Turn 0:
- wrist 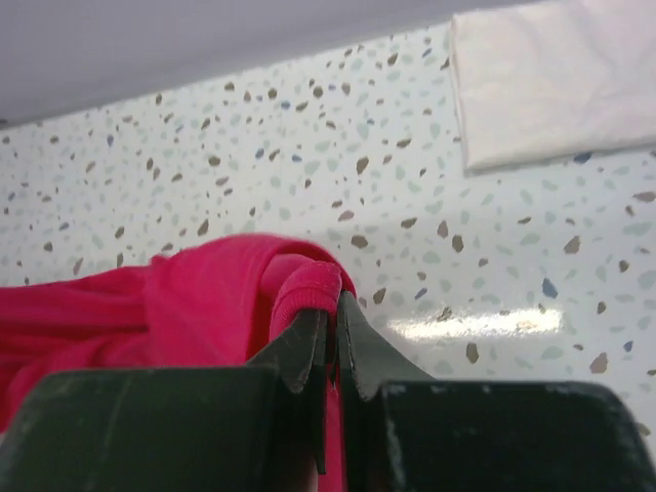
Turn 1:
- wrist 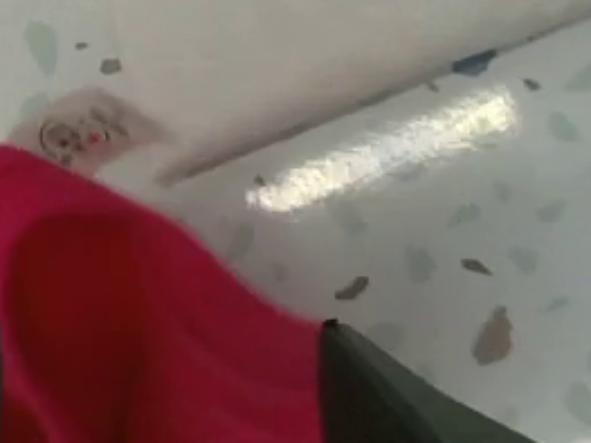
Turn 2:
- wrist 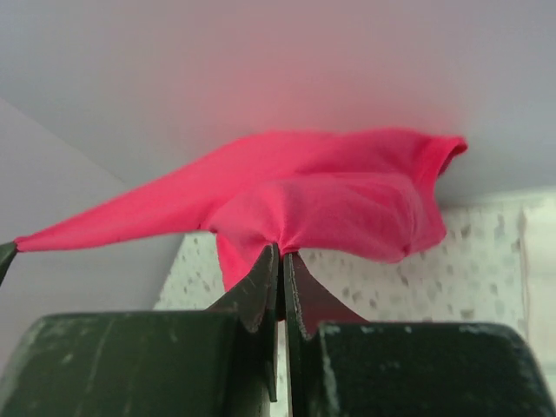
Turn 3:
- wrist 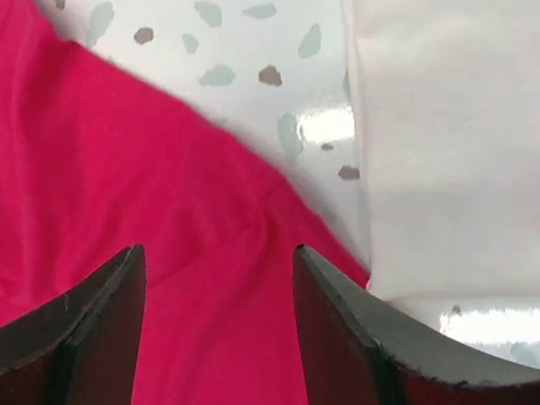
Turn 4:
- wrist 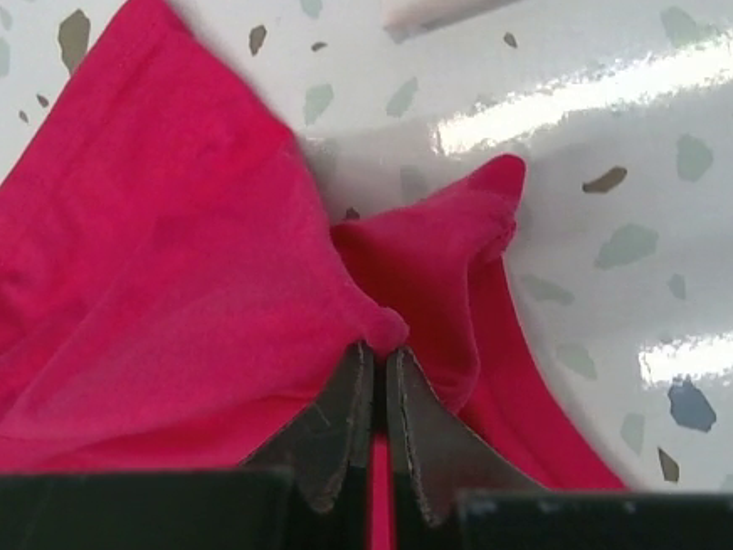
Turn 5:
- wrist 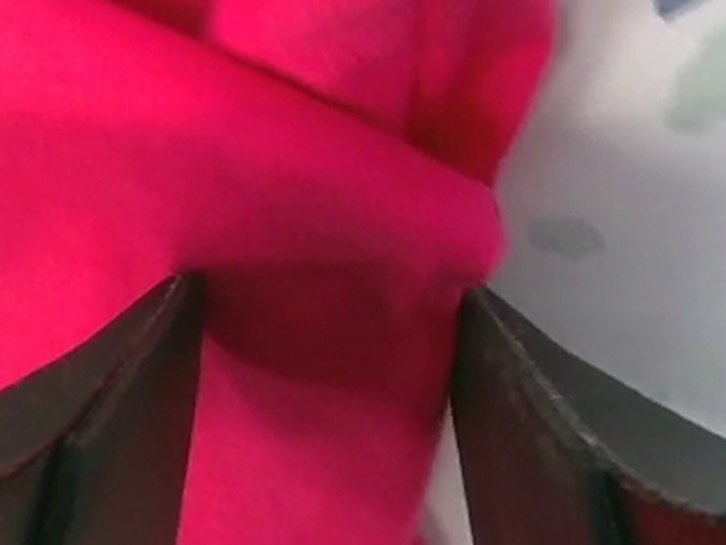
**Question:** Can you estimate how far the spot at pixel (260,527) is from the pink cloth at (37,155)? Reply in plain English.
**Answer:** Around 74mm.

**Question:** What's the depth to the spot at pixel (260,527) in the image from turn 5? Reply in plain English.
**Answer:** 161mm from the camera.

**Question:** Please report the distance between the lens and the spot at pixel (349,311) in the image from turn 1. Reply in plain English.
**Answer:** Roughly 341mm from the viewpoint.

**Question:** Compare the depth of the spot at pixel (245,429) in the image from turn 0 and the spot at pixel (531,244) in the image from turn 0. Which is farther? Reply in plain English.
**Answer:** The spot at pixel (531,244) in the image from turn 0, it's more distant.

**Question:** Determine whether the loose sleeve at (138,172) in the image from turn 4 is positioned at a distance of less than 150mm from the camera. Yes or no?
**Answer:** No

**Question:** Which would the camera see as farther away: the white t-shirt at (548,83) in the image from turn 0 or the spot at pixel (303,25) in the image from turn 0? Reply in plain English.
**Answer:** Looks like the spot at pixel (303,25) in the image from turn 0.

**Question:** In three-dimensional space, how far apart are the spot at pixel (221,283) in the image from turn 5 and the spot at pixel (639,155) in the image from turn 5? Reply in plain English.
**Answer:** My estimate is 65mm.

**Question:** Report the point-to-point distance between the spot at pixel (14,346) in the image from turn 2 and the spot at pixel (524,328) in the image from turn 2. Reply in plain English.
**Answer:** Roughly 924mm.

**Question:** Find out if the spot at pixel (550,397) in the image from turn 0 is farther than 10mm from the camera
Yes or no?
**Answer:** Yes

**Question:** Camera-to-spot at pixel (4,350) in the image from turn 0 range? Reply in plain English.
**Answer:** Roughly 378mm.

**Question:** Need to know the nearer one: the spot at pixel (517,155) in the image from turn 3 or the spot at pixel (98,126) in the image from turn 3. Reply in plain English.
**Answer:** Looks like the spot at pixel (517,155) in the image from turn 3.

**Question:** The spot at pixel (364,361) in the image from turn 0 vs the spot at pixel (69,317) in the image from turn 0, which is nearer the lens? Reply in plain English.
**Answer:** Looks like the spot at pixel (364,361) in the image from turn 0.

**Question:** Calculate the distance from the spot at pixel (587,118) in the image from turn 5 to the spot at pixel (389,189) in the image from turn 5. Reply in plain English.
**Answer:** Just about 32mm.

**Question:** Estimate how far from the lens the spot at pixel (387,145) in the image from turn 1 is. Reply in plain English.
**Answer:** About 339mm.

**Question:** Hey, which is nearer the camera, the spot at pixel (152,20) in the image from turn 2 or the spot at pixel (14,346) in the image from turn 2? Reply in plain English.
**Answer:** the spot at pixel (152,20) in the image from turn 2

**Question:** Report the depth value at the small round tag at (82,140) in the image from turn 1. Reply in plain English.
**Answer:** 347mm.

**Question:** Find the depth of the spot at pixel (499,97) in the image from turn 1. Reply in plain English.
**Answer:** It's about 337mm away.

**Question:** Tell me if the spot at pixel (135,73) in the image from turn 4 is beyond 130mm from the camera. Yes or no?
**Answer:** Yes

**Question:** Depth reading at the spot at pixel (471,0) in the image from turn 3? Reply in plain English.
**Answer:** 194mm.

